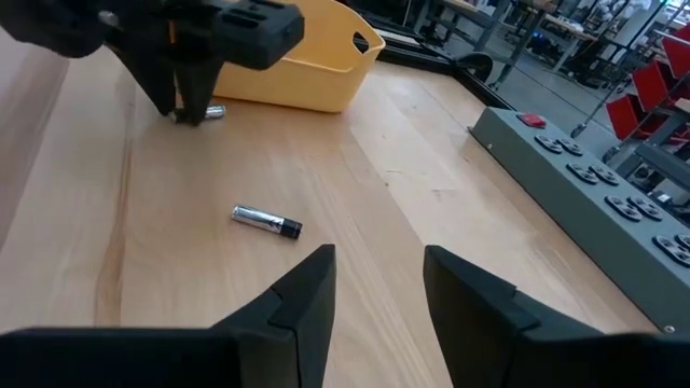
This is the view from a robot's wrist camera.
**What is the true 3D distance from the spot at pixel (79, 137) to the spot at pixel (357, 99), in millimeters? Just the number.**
275

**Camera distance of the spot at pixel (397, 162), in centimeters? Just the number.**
33.1

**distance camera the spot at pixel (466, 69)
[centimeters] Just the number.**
61.2

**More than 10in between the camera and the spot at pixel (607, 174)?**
yes

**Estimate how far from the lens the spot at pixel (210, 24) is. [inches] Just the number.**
7.8

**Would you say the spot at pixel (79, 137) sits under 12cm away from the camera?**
no

